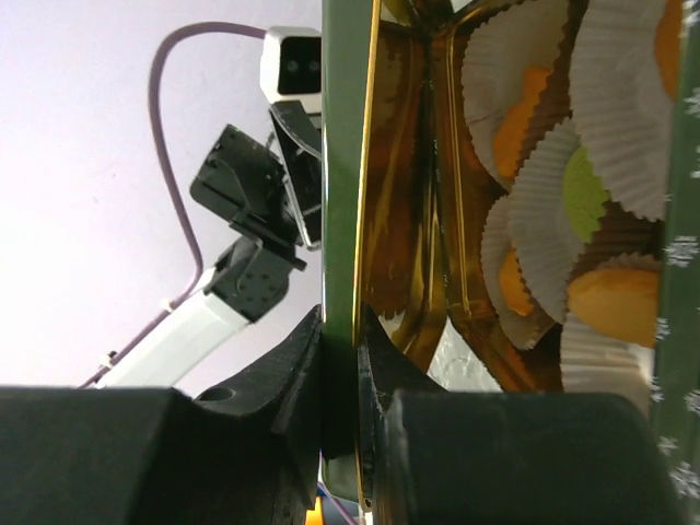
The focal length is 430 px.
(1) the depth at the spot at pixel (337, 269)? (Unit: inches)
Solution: Approx. 4.3 inches.
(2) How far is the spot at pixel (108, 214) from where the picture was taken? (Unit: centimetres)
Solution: Approx. 64.1 centimetres.
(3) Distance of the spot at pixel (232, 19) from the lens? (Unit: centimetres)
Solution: Approx. 55.0 centimetres.
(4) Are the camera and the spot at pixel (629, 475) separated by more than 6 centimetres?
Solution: No.
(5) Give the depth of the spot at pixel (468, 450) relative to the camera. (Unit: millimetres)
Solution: Approx. 31 millimetres.
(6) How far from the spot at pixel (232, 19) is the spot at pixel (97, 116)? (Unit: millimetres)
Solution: Approx. 226 millimetres.
